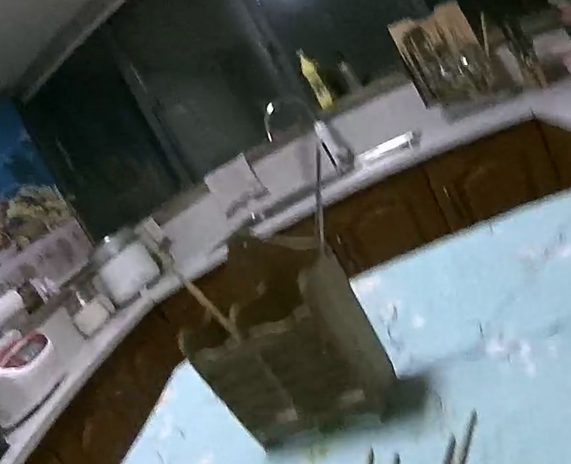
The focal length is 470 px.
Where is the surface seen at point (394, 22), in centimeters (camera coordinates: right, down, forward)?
(38.7, -91.4, 182.2)

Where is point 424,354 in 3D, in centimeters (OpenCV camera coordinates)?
(12.9, 11.4, 41.3)

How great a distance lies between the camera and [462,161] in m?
1.267

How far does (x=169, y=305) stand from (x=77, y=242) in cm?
106.0

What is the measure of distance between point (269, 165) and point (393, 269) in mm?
1440

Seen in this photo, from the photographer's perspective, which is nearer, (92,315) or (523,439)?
(523,439)

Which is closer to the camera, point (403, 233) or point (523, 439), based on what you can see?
point (523, 439)

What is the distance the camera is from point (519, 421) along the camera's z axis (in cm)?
26.4

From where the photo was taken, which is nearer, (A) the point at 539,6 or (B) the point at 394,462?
(B) the point at 394,462

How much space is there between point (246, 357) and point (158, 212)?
2.004 meters

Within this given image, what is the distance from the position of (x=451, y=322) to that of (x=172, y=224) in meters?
1.964

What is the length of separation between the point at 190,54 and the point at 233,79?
28.4cm

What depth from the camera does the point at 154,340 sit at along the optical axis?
5.384 ft

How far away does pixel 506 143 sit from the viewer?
1.212 metres

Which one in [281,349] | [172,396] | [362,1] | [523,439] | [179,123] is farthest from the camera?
[179,123]

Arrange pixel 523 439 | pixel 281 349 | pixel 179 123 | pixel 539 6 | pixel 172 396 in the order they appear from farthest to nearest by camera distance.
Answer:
pixel 179 123 → pixel 539 6 → pixel 172 396 → pixel 281 349 → pixel 523 439

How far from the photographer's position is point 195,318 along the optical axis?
1689mm

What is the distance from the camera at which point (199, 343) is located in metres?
0.420

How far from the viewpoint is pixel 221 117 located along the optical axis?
219.5cm

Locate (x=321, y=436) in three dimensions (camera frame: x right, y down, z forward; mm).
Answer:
(27, 180, 388)

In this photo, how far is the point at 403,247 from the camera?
4.585 feet

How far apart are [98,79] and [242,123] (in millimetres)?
920

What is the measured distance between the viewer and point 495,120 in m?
1.218
